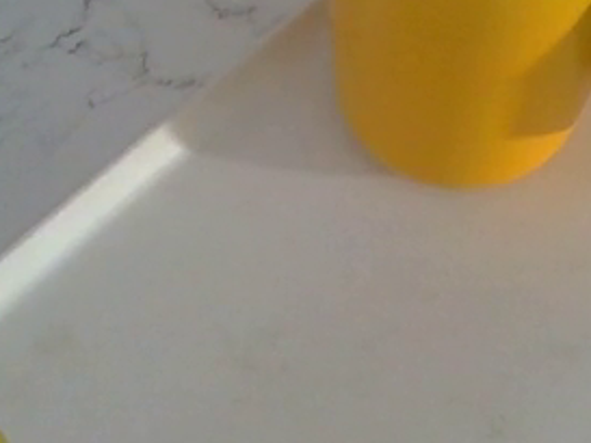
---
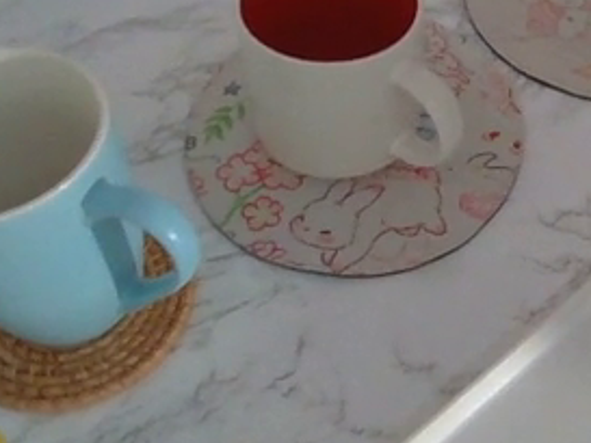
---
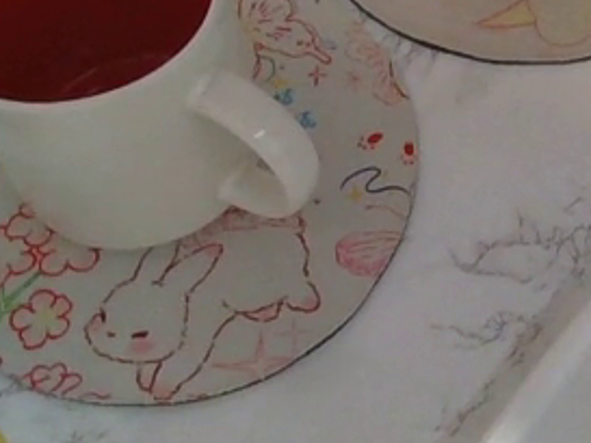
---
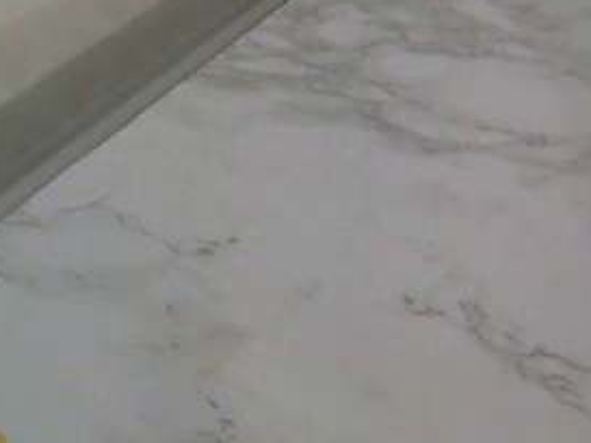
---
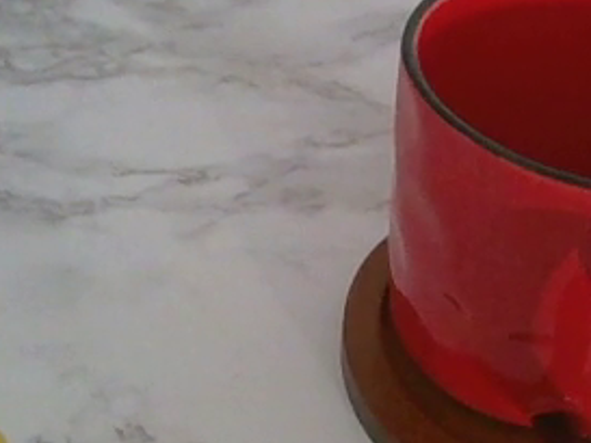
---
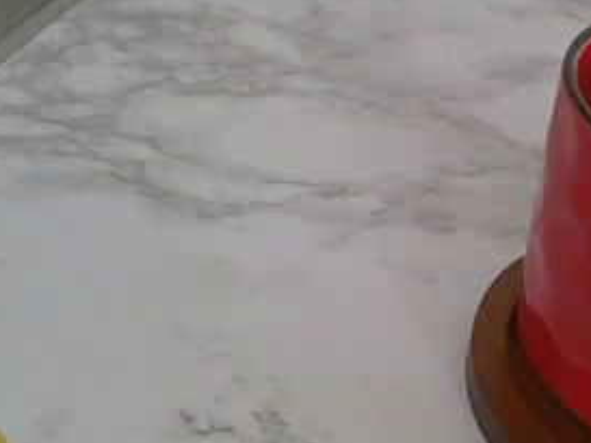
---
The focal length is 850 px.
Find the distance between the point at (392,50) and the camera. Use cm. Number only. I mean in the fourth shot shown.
39.5
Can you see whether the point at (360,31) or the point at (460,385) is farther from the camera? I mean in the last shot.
point at (360,31)
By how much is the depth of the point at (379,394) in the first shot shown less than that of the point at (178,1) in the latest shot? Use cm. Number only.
17.5
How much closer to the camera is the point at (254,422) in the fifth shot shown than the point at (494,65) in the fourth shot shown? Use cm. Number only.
16.1
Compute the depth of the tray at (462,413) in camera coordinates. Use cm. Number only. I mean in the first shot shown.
23.3
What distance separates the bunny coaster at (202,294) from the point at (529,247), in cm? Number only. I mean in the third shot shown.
10.8
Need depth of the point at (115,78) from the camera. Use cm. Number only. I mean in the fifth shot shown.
33.5
